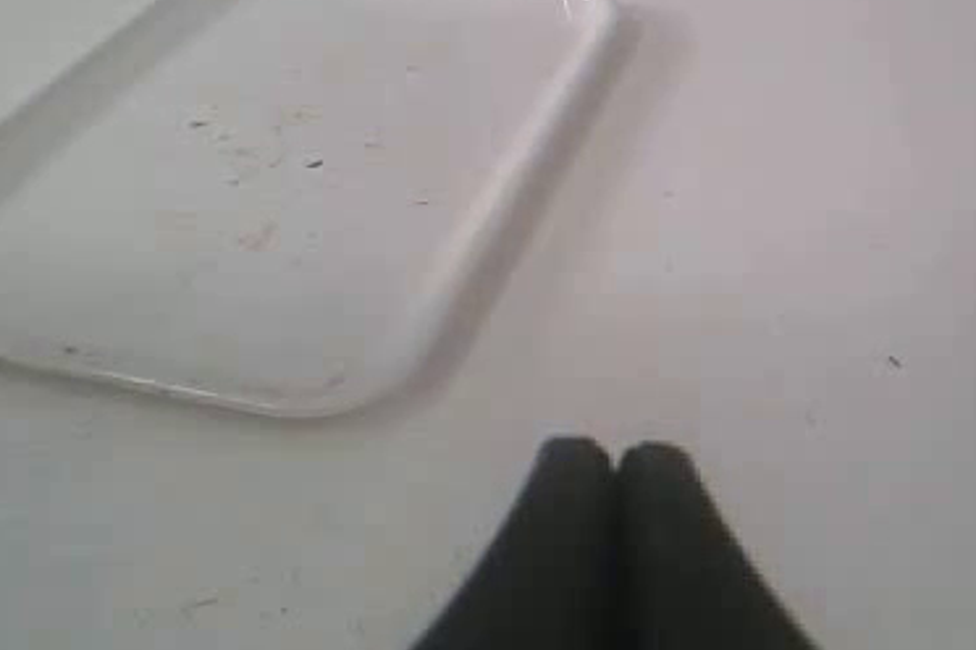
(1) The tray located at (221, 187) sits on which side of the fingers, left or right?
Solution: left
(2) Along the approach vector, what's the offset from the TCP to the tray located at (221, 187) (meters)? Leave out the unit.
Solution: 0.318
